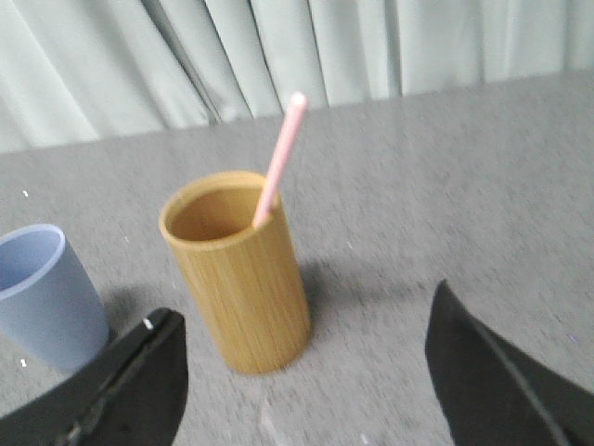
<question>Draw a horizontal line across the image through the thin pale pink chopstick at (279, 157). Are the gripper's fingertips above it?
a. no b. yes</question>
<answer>a. no</answer>
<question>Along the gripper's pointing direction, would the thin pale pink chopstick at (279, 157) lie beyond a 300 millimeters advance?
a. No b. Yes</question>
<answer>a. No</answer>
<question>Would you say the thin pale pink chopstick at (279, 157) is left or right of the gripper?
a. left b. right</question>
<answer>a. left</answer>
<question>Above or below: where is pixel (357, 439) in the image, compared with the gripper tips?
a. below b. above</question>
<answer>a. below</answer>
